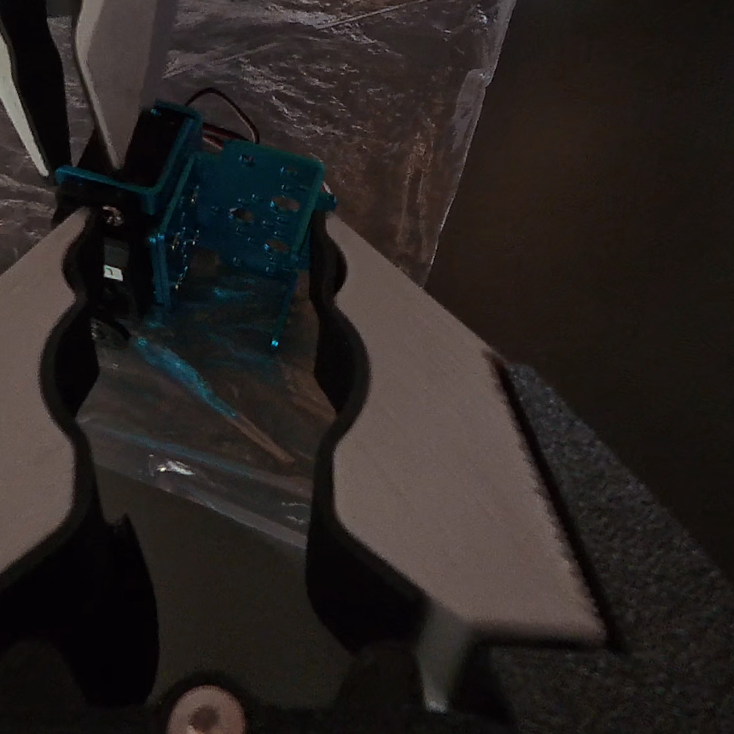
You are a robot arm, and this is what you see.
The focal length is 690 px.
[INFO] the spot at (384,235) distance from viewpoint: 221 mm.
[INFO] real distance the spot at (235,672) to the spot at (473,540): 107 mm.
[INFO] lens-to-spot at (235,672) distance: 161 mm.
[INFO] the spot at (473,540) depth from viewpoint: 77 mm.
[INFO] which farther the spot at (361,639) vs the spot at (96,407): The spot at (96,407).
